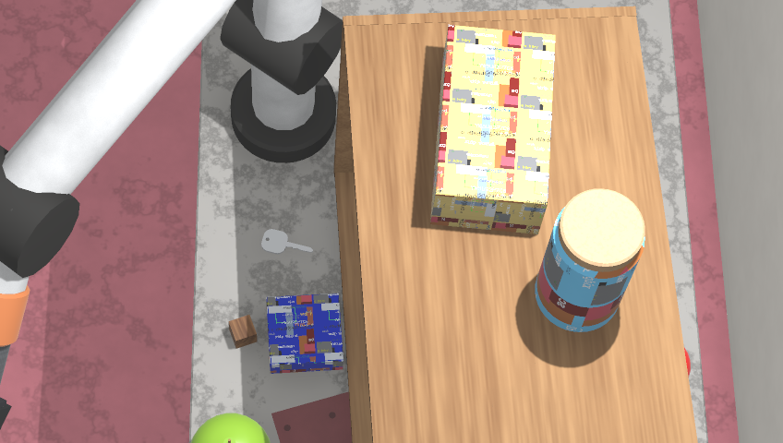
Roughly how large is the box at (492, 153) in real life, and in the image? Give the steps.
Physical span ≈ 18.0 cm
Edge pixels: (487, 229), (502, 29)
Apparent span = √((502 - 487)² + (229 - 29)²) = 201 px
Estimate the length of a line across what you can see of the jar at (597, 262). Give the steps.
Physical span ≈ 7.2 cm
Edge pixels: (548, 246), (632, 274)
Apparent span = √((632 - 548)² + (274 - 246)²) = 89 px
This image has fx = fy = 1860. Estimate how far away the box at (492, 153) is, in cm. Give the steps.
Depth = focal length × physical span / apparent span = 1860 × 18.0 / 201 = 166.6 cm
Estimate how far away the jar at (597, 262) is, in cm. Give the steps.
Depth = focal length × physical span / apparent span = 1860 × 7.2 / 89 = 150.5 cm
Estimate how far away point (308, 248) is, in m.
1.990
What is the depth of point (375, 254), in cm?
164.0
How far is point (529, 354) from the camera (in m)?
1.609
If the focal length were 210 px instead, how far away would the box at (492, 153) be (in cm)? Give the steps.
Depth = focal length × physical span / apparent span = 210 × 18.0 / 201 = 18.8 cm
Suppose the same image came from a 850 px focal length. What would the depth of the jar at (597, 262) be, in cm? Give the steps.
Depth = focal length × physical span / apparent span = 850 × 7.2 / 89 = 68.8 cm
